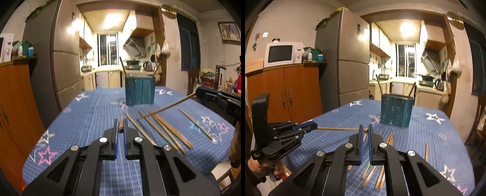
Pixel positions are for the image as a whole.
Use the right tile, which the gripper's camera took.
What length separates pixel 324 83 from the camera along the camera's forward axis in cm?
102.6

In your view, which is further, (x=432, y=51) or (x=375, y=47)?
(x=375, y=47)

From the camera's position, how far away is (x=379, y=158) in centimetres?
6.8

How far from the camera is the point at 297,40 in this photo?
0.77m

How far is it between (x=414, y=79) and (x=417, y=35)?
1569mm

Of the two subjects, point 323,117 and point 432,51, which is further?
point 432,51

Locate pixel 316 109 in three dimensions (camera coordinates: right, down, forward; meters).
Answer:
(-0.554, 0.082, 0.953)

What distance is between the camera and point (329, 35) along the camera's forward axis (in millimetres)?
829

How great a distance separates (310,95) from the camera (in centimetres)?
86.1

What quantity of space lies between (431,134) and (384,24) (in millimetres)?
2520

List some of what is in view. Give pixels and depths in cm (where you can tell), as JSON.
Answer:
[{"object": "orange cabinet", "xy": [285, 90], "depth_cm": 61.1}, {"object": "microwave", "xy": [282, 53]}, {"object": "tall grey fridge", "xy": [350, 60], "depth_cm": 93.2}]

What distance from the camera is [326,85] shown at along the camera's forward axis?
1.01m

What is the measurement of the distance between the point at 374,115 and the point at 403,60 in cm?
330.3

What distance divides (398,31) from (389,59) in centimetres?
121.4

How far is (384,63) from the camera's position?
323.4cm

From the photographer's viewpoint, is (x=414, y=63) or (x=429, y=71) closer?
(x=429, y=71)

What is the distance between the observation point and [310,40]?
0.95m

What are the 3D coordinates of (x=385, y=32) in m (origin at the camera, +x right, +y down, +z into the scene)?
(0.608, -2.111, 2.175)
